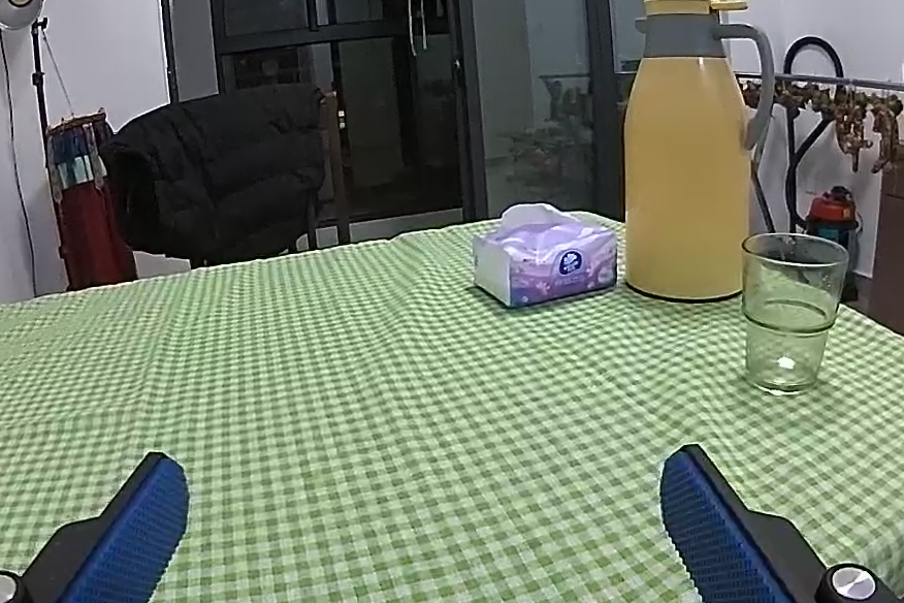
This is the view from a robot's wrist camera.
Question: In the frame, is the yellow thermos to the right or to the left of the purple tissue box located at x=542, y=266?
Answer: Right

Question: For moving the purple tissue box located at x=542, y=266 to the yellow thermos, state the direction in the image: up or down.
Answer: Up

